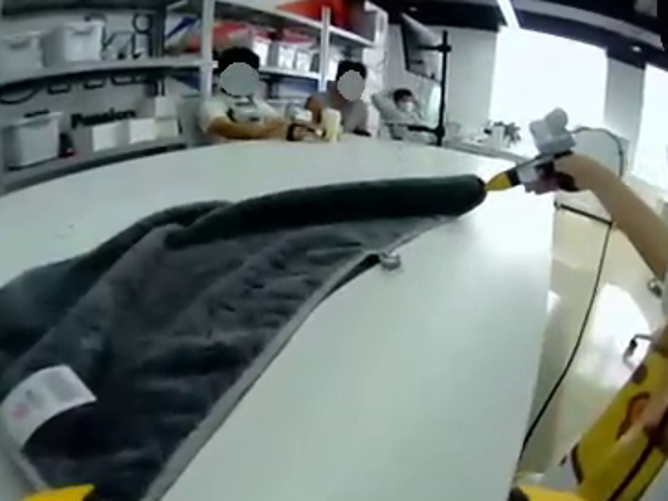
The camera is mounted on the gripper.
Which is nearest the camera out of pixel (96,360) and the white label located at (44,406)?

Closer: the white label located at (44,406)

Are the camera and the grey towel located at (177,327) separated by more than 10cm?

Yes

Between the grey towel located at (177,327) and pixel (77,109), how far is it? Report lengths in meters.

Roughly 2.873m in a straight line.

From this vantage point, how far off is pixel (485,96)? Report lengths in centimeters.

Roughly 534.1cm.

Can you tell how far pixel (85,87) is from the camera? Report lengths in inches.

87.9in, roughly.

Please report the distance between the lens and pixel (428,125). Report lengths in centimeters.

The camera is 237.5cm from pixel (428,125).

